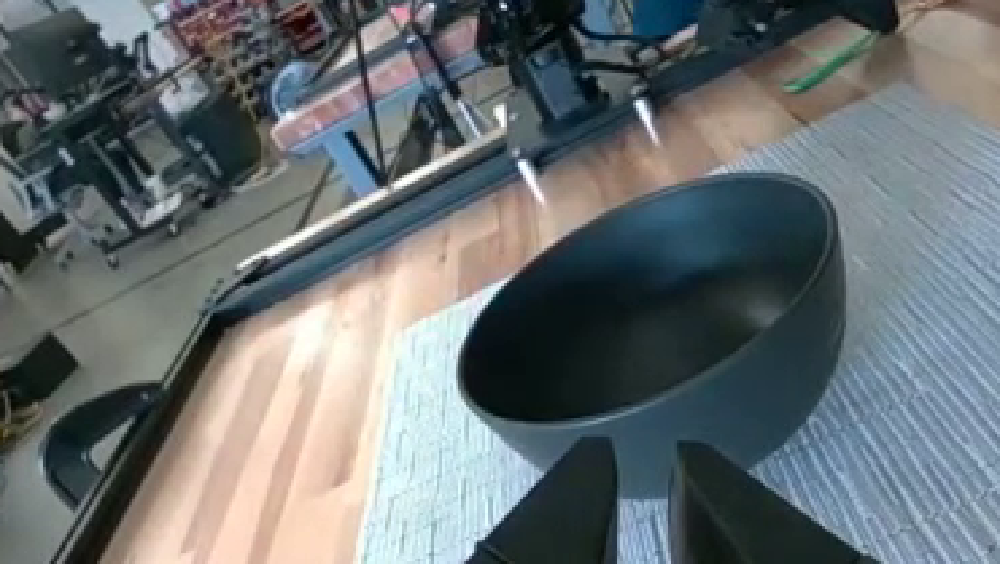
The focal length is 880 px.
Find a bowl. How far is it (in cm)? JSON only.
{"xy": [656, 341], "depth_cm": 38.4}
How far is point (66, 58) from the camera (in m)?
4.330
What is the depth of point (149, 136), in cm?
444.2
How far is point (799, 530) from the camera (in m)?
0.080
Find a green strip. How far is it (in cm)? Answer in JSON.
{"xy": [823, 74], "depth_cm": 61.2}
